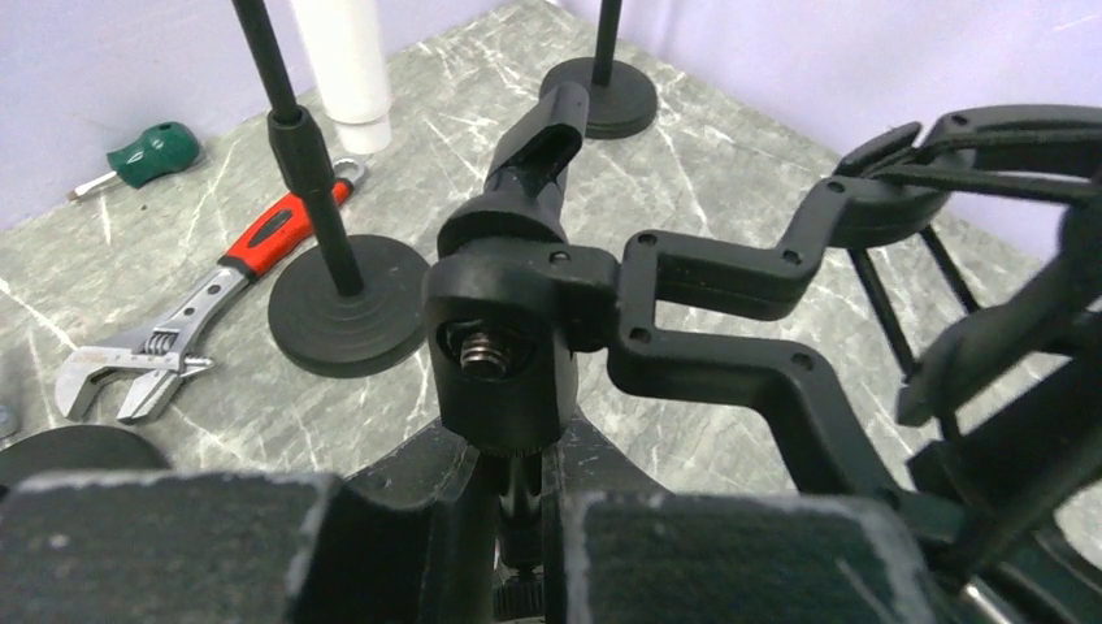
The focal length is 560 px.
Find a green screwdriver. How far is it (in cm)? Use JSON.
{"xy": [163, 152], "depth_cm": 42.4}
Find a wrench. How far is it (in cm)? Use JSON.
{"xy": [147, 351], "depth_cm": 33.6}
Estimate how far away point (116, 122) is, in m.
0.416
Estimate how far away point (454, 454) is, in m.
0.088
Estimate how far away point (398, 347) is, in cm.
35.1
